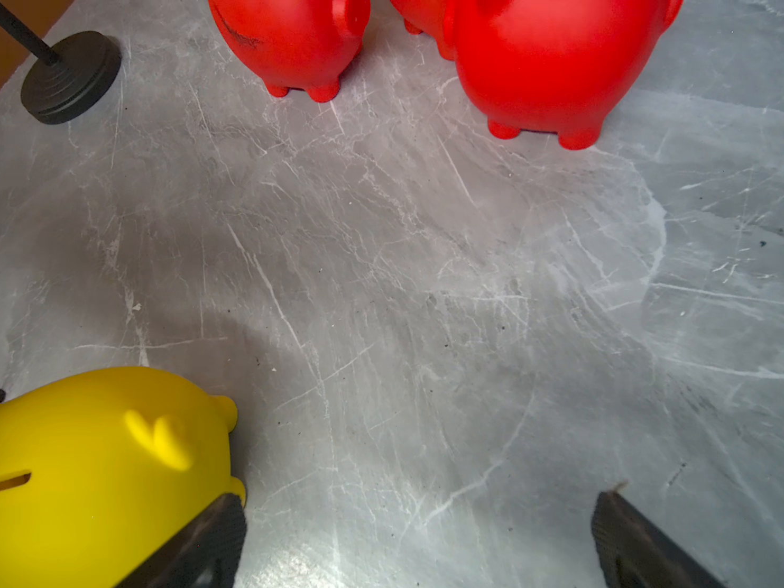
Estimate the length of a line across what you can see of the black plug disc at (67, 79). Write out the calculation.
True size ≈ 11.3 cm
Opposite edges: (28, 111), (114, 43)
Size in pixels = sqrt((114 - 28)^2 + (111 - 43)^2) = 110 px
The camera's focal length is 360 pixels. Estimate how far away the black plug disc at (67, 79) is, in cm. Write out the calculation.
Depth = focal length * true size / size in pixels = 360 * 11.3 / 110 = 37.0 cm
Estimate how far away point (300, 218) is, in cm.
27.0
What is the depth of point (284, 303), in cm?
24.9
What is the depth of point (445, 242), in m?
0.237
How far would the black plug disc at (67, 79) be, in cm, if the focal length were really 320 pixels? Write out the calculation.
Depth = focal length * true size / size in pixels = 320 * 11.3 / 110 = 32.9 cm
